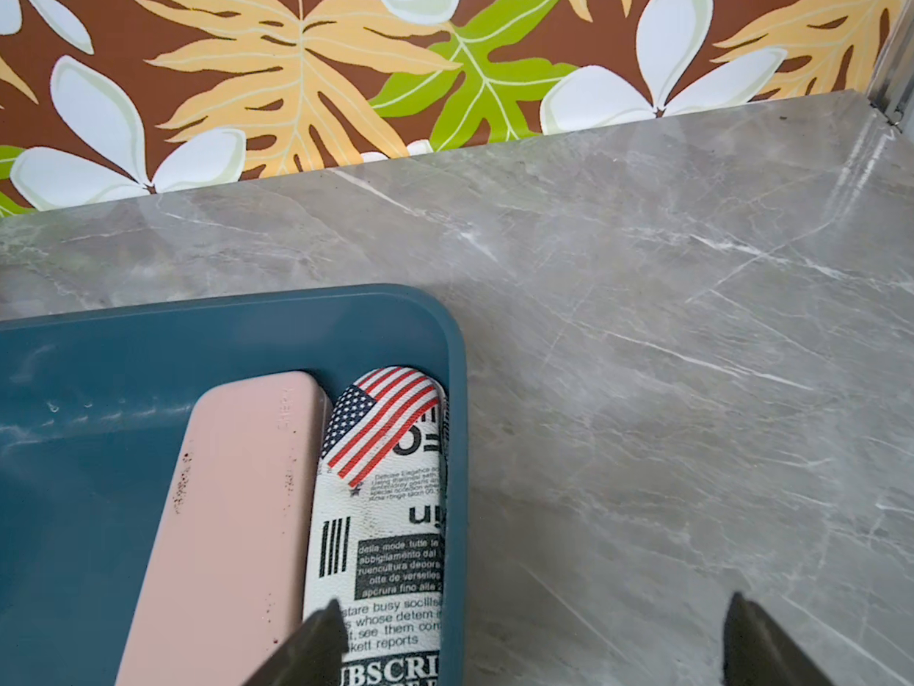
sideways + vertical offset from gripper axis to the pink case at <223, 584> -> left by 13.3 cm, down by 9.3 cm
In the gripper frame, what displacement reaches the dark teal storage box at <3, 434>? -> left by 32.0 cm, down by 8.7 cm, forward by 18.5 cm
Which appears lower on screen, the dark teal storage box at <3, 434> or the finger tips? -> the finger tips
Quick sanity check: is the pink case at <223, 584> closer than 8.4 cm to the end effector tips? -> no
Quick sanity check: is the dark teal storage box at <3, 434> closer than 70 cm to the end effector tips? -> yes
